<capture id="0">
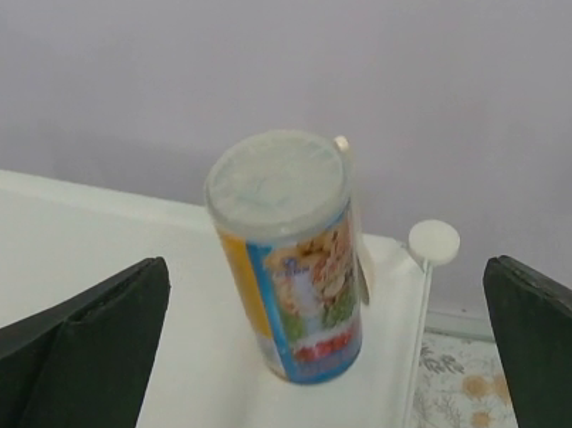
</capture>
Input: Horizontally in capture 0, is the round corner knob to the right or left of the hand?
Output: Right
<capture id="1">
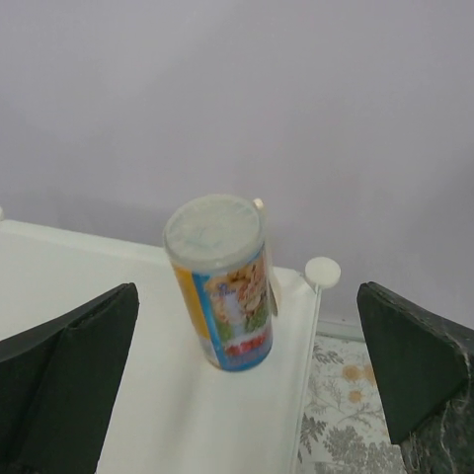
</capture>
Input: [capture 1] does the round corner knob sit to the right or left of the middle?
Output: Right
